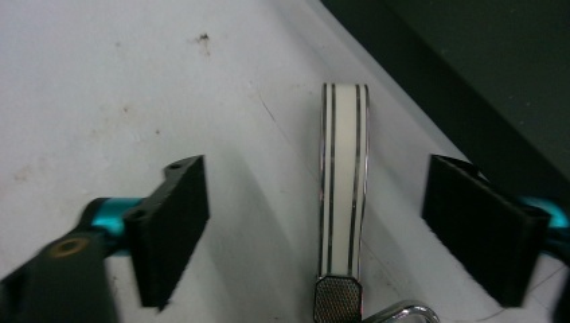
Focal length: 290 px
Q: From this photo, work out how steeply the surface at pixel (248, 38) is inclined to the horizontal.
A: 0 deg.
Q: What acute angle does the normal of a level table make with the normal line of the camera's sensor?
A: 16 deg.
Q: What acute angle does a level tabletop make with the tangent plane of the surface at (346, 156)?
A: 7 deg.
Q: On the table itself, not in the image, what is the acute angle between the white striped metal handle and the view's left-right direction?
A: 85 deg.
